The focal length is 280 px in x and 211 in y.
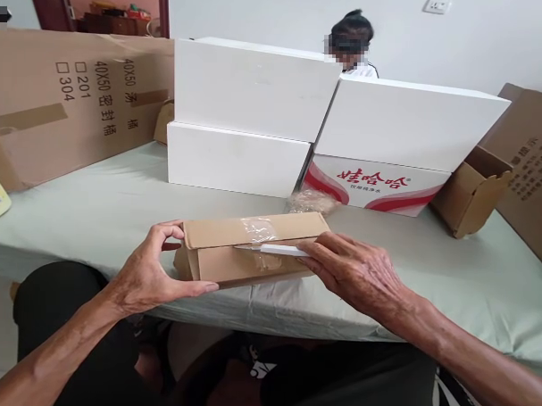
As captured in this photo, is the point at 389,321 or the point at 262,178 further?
the point at 262,178

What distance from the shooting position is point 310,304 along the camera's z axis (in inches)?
20.50

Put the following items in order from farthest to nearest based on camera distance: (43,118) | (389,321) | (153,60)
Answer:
(153,60) > (43,118) > (389,321)

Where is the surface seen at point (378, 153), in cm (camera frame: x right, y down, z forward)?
(26.2, -16.0, 68.6)

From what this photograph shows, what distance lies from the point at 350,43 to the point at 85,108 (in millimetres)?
1066

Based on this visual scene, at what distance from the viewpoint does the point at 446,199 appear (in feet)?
2.464

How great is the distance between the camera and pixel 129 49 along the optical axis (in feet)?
2.205

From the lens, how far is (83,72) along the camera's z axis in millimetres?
615

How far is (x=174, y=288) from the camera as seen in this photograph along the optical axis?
1.068 ft

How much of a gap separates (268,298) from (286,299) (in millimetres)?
32

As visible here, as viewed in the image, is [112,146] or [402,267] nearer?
[402,267]

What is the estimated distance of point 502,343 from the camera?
518mm

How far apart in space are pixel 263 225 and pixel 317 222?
8.4 centimetres

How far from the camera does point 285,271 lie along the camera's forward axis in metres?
0.385

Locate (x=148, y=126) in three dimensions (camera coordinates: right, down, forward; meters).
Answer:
(-0.420, -0.347, 0.920)

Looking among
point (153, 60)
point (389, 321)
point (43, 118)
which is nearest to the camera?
point (389, 321)

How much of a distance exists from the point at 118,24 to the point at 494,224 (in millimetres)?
6351

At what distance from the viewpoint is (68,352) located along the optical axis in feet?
0.933

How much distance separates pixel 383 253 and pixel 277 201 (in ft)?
1.503

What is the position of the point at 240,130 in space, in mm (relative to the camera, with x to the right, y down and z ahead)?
(-71, -223, 637)

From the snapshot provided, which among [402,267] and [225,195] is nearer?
[402,267]

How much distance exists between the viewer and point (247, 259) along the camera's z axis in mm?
370

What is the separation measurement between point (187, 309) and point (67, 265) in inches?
9.55
